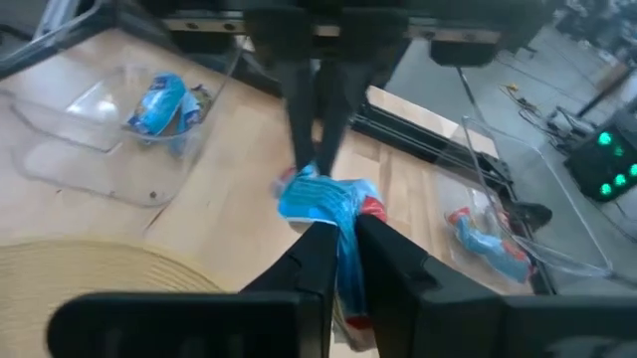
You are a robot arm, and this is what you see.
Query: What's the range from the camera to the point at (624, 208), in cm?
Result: Somewhere near 273.8 cm.
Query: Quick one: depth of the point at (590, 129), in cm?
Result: Close to 333.6 cm.
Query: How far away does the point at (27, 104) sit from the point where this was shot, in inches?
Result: 13.9 in.
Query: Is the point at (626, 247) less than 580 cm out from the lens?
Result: Yes.
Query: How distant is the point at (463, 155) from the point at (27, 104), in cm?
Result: I'd say 57.2 cm.
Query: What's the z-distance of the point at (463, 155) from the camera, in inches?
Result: That's 19.9 in.
